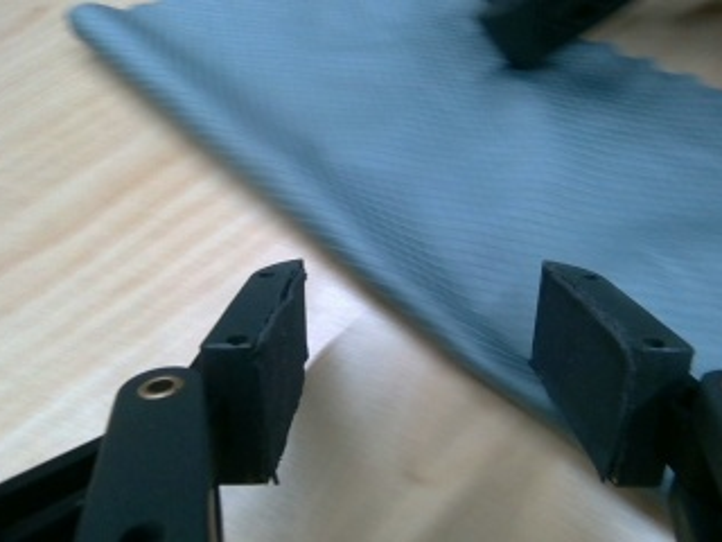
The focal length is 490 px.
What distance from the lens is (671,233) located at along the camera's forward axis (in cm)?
12.0

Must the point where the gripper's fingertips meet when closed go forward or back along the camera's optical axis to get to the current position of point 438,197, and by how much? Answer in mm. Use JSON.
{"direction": "forward", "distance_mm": 20}

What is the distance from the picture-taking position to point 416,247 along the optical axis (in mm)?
125

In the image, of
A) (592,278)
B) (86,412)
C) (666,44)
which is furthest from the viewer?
(666,44)

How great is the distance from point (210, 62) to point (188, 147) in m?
0.040

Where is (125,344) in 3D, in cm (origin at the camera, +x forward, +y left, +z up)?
(11.9, 5.7, -1.8)

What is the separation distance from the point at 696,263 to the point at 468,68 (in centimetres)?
8.9

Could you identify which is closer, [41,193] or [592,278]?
[592,278]

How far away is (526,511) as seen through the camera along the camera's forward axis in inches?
3.63

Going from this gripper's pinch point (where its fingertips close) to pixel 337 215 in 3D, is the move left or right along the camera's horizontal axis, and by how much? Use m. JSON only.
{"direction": "left", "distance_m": 0.020}

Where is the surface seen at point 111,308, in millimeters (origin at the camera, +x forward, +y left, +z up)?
(124, 63, -9)

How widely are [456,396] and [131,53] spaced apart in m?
0.159

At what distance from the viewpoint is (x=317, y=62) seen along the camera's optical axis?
16.6 centimetres

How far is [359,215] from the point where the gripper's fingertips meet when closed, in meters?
0.032

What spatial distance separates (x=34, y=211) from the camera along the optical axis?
14.3 cm

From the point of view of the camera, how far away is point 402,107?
0.496 feet

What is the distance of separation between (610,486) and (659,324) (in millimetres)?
41

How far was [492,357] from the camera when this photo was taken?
10.8 centimetres

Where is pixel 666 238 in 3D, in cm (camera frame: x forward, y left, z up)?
(12.0, -7.7, 0.8)

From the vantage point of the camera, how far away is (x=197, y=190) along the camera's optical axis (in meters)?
0.142

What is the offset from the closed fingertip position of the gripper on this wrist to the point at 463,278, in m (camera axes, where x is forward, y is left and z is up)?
(0.007, -0.012, 0.005)

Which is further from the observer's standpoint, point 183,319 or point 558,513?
point 183,319

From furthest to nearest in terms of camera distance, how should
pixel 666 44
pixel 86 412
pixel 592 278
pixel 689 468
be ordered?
pixel 666 44 → pixel 86 412 → pixel 592 278 → pixel 689 468

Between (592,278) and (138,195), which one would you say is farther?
(138,195)

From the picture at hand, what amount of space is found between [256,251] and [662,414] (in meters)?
0.097

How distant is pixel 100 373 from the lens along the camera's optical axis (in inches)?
4.55

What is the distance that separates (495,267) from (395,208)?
3.1cm
